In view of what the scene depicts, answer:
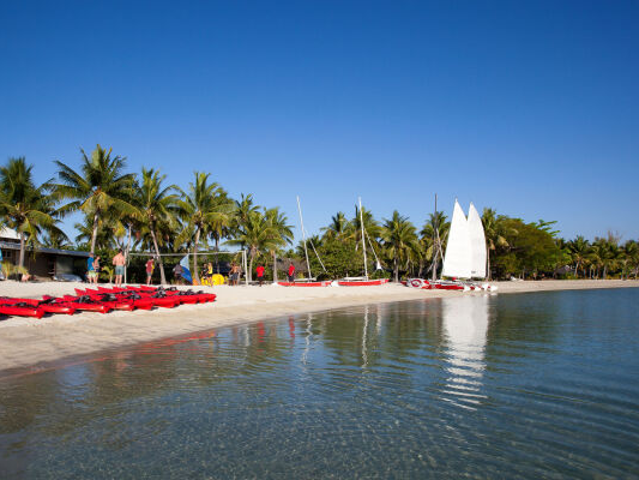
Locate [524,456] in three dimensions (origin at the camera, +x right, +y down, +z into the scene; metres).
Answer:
(2.24, 2.36, 5.31)

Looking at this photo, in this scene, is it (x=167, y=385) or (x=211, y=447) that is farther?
(x=167, y=385)

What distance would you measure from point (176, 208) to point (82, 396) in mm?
29542

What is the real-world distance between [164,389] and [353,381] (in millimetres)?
3150

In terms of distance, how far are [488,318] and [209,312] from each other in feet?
37.4

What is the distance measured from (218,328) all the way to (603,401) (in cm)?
1235

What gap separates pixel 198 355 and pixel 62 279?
26050mm

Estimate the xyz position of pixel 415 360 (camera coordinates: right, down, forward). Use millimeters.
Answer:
(2065, 2592, 10585)

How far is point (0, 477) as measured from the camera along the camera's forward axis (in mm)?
4932

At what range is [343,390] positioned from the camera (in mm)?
8076

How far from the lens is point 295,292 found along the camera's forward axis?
31418 mm

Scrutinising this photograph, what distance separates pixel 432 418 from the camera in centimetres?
661

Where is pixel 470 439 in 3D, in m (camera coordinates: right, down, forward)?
(1.80, 2.37, 5.82)

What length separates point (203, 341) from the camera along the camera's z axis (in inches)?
540

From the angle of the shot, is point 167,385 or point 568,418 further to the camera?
point 167,385

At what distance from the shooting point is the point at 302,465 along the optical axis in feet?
17.1

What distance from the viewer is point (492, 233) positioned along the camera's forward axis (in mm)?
59382

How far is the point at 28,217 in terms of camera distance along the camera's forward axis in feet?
94.5

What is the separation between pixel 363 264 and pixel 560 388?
40157mm

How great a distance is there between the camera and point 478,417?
21.8ft

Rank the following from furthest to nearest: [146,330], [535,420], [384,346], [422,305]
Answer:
[422,305] > [146,330] > [384,346] > [535,420]

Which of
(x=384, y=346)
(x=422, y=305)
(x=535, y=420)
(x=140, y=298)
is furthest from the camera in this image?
(x=422, y=305)
